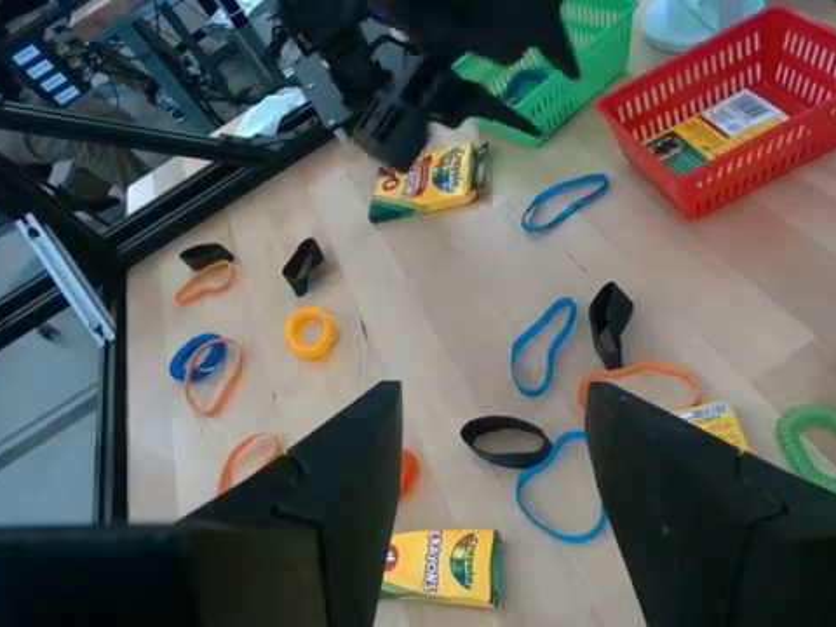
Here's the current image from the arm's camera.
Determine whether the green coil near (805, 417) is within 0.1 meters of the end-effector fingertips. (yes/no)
No

